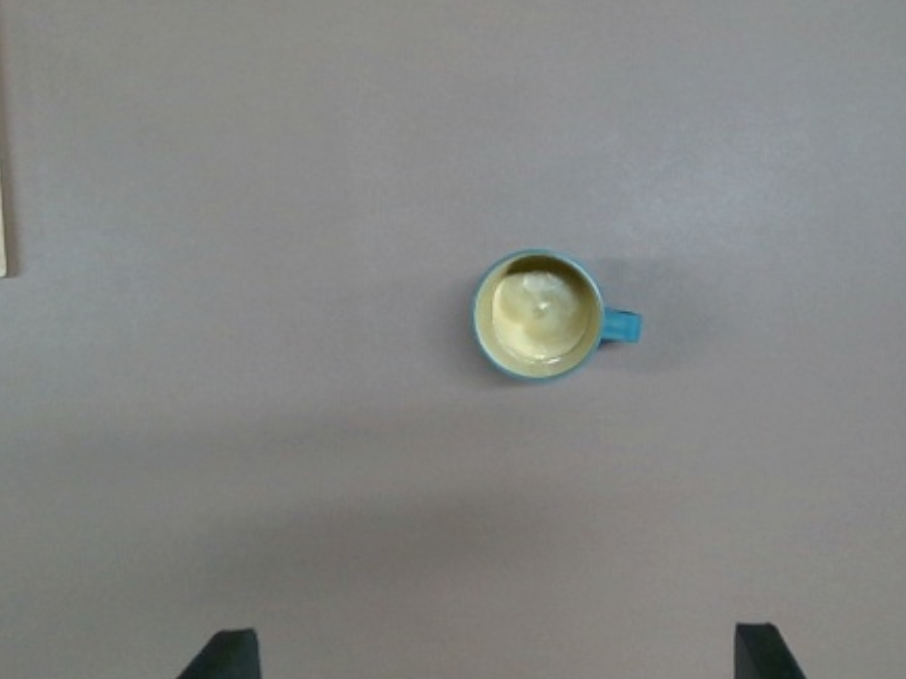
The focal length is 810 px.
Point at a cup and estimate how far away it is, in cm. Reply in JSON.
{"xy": [543, 314], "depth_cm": 57.1}
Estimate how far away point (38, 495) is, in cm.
61.1
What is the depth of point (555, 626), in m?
0.613
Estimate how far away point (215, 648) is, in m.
0.147
